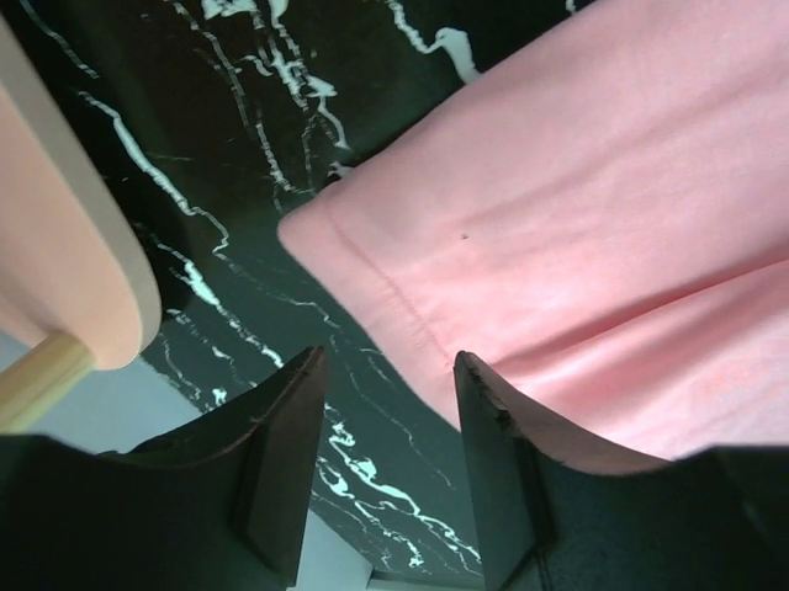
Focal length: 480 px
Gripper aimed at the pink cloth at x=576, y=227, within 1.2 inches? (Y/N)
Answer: N
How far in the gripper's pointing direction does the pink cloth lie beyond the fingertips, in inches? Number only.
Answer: 1.5
